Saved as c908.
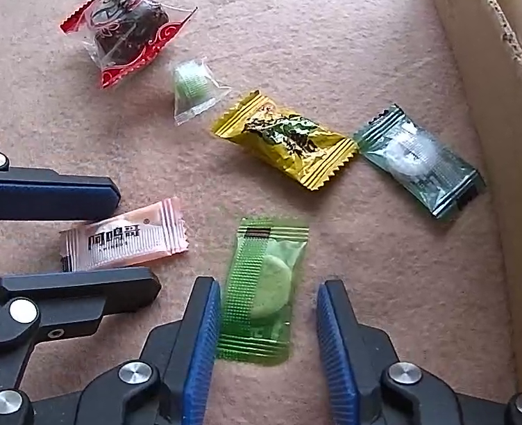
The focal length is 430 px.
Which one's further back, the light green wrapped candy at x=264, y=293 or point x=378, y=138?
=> point x=378, y=138
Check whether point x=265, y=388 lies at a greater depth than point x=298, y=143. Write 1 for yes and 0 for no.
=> 0
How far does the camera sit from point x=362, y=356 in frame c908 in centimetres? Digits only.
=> 8.8
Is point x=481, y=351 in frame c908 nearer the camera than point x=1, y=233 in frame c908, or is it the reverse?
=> point x=481, y=351 in frame c908
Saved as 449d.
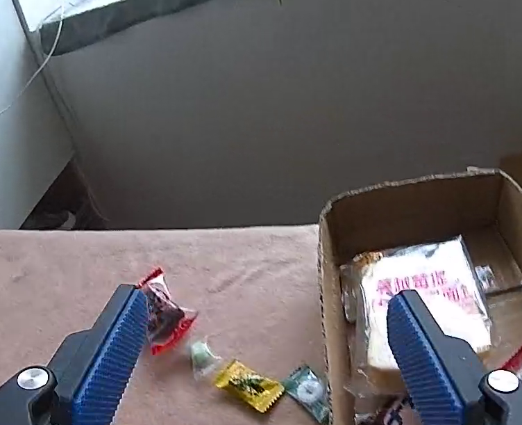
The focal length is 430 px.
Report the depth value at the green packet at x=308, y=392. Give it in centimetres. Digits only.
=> 28.9
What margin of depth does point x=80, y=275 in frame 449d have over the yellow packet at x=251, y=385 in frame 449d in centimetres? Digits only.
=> 13.9
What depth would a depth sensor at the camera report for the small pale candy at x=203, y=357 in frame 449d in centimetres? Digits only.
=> 32.5
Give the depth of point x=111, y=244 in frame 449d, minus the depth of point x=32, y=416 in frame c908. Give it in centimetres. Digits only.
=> 39.9
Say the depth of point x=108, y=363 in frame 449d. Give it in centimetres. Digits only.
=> 8.6
